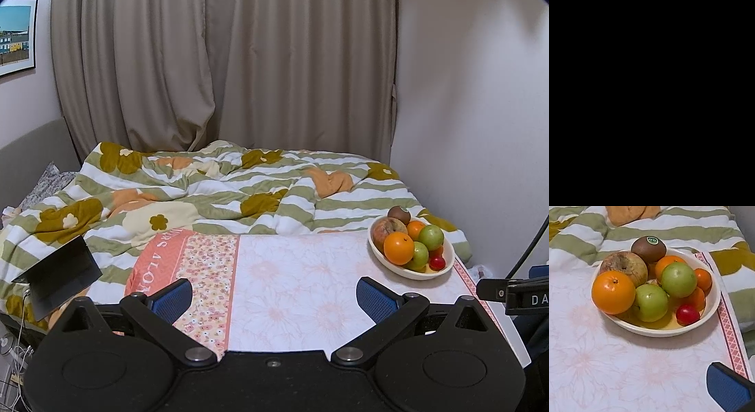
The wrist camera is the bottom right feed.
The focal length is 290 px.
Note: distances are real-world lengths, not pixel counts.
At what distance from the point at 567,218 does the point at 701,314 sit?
728 millimetres

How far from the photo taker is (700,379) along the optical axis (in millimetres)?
369

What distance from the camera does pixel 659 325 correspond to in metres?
0.420

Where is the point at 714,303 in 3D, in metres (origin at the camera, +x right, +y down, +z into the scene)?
(0.094, -0.008, 0.430)

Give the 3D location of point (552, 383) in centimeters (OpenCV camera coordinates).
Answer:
(-12.6, 9.7, 34.4)

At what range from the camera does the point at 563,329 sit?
40.7 cm

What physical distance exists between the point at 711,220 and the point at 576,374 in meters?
0.818

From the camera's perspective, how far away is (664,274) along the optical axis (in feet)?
1.346

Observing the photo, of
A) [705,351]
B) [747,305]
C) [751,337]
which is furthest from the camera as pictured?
[751,337]

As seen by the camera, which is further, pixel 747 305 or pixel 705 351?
pixel 747 305

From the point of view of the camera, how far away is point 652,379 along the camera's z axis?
0.364 metres

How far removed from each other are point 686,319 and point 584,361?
15.6 cm

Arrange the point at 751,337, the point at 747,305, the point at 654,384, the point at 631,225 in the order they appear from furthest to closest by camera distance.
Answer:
1. the point at 631,225
2. the point at 751,337
3. the point at 747,305
4. the point at 654,384

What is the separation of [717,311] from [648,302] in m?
0.127

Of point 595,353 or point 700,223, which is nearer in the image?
point 595,353

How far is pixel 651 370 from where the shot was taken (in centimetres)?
37.4

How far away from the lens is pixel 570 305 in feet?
1.452

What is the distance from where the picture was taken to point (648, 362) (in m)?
0.382

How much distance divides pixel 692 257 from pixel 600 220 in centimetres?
52.0

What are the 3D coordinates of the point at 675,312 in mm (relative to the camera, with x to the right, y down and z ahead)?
(36, 5, 439)

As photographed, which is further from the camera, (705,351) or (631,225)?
(631,225)

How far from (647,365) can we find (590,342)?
87 millimetres

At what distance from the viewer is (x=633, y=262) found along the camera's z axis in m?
0.425
